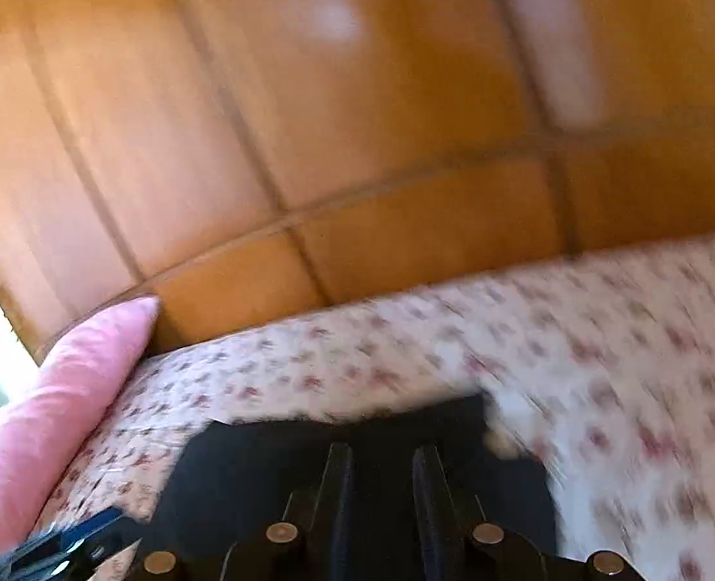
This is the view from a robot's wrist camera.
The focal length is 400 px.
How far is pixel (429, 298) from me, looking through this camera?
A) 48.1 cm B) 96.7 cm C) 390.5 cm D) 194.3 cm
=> A
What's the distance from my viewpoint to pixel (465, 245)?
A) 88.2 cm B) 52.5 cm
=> B
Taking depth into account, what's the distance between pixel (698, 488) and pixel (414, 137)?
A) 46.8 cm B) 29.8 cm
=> A
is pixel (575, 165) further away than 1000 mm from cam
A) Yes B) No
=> B
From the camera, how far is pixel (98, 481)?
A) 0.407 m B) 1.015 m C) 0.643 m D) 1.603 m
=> A
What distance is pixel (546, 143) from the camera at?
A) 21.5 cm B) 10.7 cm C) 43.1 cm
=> C
